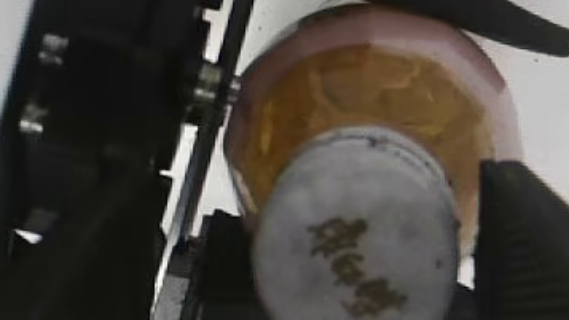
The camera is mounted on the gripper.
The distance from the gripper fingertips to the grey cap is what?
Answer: 9 mm.
